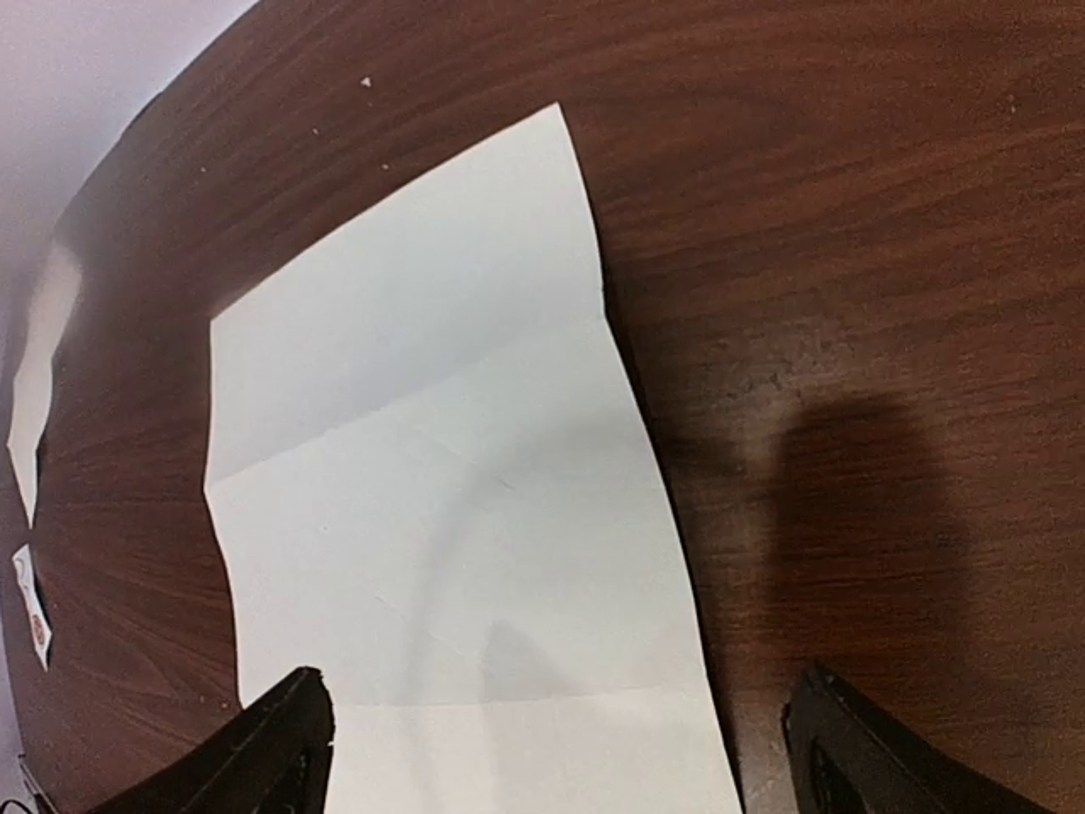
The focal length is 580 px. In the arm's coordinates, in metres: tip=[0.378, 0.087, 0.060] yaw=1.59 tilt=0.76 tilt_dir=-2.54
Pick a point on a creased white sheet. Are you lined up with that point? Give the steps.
Creased white sheet: pixel (460, 511)
Spot straight below the gripper: (644, 657)
Gap right in the image: about -0.053 m
Gap up in the image: about 0.038 m
Image right, in the arm's axes = (cos(yaw), sin(yaw)) = (cos(1.59), sin(1.59)) = (-0.019, 1.000)
Image up, in the arm's axes = (-sin(yaw), cos(yaw)) = (-1.000, -0.019)
Move = gap right * image right + gap up * image up = -0.053 * (-0.019, 1.000) + 0.038 * (-1.000, -0.019) = (-0.037, -0.054) m
New position = tip + move = (0.378, 0.087) + (-0.037, -0.054) = (0.341, 0.033) m
Distance to move = sqrt((-0.037)^2 + (-0.054)^2) = 0.065 m
Lined up (within 0.02 m)? 0.065 >= 0.02, so no
